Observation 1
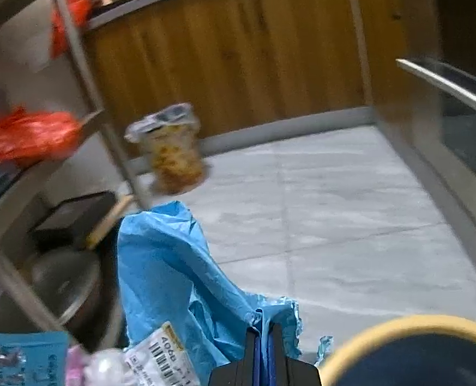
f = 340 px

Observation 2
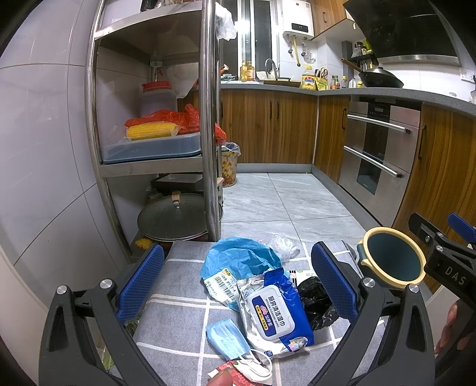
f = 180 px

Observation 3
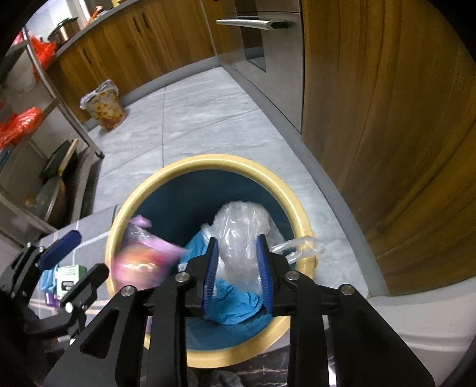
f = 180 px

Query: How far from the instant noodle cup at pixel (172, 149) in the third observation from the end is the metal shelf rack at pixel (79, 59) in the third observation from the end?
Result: ~521 mm
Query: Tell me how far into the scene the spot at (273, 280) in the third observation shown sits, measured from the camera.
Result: ~77 mm
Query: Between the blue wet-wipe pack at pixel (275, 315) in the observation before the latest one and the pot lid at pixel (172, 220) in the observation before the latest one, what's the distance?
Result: ~468 mm
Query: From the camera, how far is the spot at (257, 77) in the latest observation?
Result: ~553 mm
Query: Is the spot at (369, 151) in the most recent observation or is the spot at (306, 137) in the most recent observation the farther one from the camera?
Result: the spot at (306, 137) in the most recent observation
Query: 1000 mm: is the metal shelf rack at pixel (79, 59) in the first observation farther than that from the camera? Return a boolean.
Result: false
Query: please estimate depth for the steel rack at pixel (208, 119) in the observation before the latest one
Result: ~395 mm
